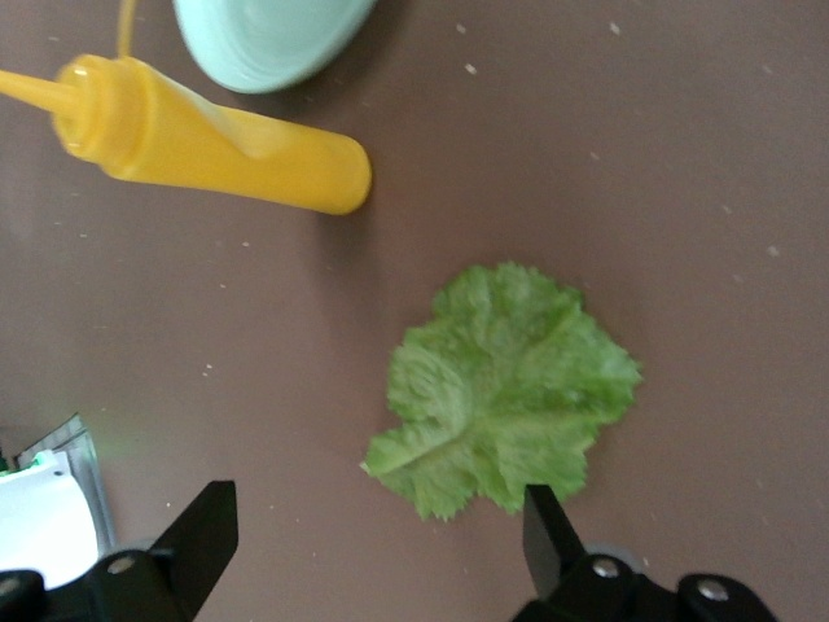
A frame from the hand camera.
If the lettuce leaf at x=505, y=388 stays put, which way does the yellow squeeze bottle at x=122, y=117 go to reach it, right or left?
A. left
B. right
B
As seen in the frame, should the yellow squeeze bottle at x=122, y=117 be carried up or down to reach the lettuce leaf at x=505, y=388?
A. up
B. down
B
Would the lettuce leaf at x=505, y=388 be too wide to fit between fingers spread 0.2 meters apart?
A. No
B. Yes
A
